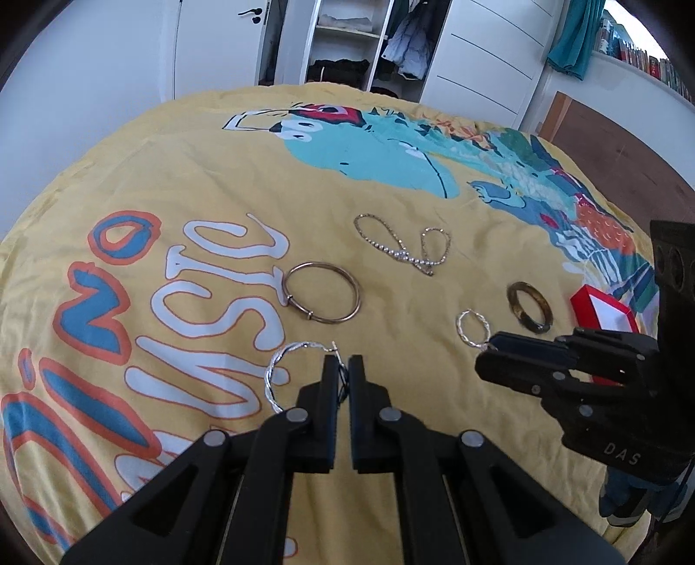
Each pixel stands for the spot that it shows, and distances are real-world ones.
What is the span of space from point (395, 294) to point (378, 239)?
7.2cm

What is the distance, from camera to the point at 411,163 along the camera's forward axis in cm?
44.7

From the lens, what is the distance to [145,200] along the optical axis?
24.6 centimetres

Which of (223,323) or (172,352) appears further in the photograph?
(223,323)

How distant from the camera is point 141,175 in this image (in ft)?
0.914

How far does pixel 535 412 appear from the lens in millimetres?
184

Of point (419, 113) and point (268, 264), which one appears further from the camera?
point (419, 113)

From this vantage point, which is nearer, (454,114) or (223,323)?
(223,323)

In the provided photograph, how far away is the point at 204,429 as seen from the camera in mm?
127

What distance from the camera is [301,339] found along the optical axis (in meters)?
0.194

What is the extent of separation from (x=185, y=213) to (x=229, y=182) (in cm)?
7.4

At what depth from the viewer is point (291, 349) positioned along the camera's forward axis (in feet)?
0.600

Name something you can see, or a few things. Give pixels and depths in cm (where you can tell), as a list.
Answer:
- red box (602, 311)
- twisted silver hoop earring (278, 378)
- open wardrobe (361, 44)
- yellow bedspread (183, 174): 28.6 cm

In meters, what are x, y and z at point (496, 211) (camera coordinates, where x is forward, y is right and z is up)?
(0.401, 0.268, 0.144)

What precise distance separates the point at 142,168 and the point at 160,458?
1.304 feet

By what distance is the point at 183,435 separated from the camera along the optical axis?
0.121 m

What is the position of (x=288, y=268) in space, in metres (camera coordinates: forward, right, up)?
(0.233, -0.050, 0.022)

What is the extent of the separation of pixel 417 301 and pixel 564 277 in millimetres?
318
